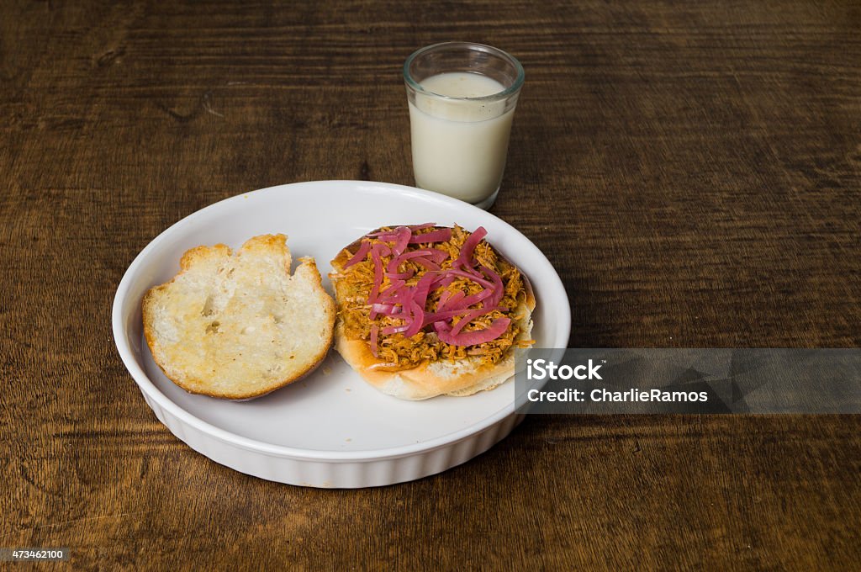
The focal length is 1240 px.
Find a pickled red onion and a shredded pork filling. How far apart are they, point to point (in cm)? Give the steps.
Pickled red onion: pixel (472, 335), depth ≈ 63.7 cm
Shredded pork filling: pixel (426, 337), depth ≈ 64.1 cm
Gap in the image plane ≈ 2.4 cm
Depth gap = 64.1 − 63.7 = 0.4 cm
Straight-line distance = √(gap in the image plane² + depth gap²) = √(2.4² + 0.4²) = 2.4 cm
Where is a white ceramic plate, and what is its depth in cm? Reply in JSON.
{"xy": [333, 394], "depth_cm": 64.5}
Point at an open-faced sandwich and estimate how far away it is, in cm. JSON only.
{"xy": [430, 311], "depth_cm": 65.1}
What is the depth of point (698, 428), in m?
0.649
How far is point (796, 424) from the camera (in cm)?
65.3
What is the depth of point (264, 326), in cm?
66.1
